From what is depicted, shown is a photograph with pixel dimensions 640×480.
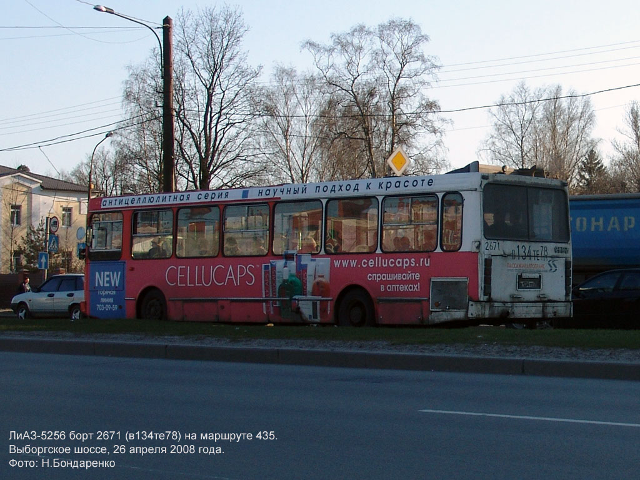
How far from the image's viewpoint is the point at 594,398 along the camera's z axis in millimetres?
9492

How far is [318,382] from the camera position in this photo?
1109cm

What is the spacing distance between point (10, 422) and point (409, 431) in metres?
3.58

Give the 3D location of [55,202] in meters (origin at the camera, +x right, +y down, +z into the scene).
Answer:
(-22.29, -3.18, 75.75)

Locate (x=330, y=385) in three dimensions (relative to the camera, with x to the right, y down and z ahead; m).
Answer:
(0.13, 1.75, 10.84)

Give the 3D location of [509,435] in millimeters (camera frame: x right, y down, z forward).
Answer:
(1535, 1586, 7281)

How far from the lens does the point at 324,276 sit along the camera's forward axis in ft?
59.3

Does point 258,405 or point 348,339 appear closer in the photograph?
point 258,405

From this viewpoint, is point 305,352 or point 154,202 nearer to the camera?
point 305,352

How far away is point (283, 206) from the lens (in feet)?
61.9

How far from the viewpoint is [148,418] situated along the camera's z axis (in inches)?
325

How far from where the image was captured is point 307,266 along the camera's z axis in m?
18.3

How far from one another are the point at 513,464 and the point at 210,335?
10.6m

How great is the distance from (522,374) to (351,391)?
2.80m

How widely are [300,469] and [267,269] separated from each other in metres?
12.8

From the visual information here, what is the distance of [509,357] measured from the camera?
1211cm

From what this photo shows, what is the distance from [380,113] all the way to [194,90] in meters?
10.7

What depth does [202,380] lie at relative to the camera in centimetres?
1140

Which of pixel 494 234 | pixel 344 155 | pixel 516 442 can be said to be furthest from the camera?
pixel 344 155

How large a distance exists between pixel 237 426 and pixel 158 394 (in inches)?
96.9

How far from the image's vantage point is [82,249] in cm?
2225

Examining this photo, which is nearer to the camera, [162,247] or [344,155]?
[162,247]

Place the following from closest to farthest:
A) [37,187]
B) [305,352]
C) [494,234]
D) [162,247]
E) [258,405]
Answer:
[258,405] < [305,352] < [494,234] < [162,247] < [37,187]
